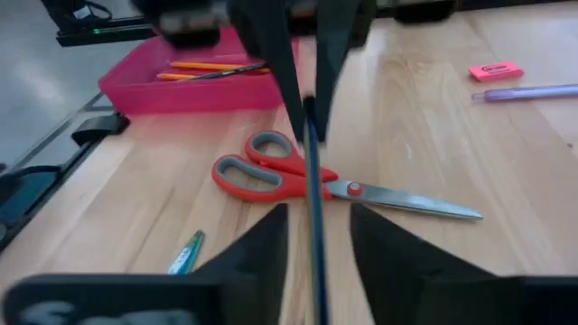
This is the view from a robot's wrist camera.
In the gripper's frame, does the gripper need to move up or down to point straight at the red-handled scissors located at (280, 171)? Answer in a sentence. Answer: To aim directly at the red-handled scissors located at (280, 171), the end effector must shift, in its own frame, down.
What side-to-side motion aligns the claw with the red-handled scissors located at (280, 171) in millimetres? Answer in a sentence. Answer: Relative to the jaws, the side-to-side position of the red-handled scissors located at (280, 171) is 18 mm to the left.
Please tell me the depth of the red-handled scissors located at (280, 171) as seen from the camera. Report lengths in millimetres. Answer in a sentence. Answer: Along the camera's viewing axis, the red-handled scissors located at (280, 171) are 231 mm out.
